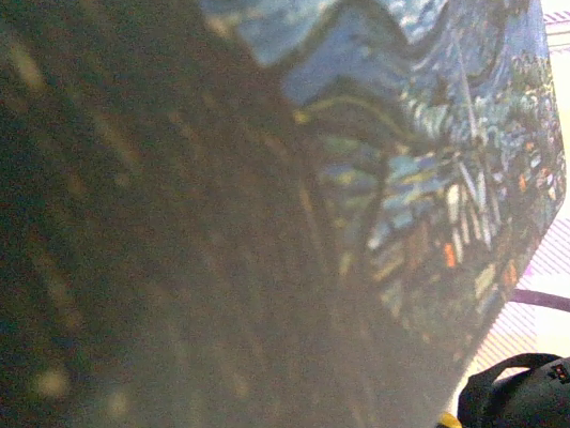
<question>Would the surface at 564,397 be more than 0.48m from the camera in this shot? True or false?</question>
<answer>False</answer>
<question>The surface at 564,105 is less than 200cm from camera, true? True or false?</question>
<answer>True</answer>
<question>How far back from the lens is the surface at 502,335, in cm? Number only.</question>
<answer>66.4</answer>
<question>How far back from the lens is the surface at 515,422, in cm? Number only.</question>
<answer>21.2</answer>
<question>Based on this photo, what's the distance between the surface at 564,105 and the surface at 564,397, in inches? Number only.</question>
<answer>25.1</answer>
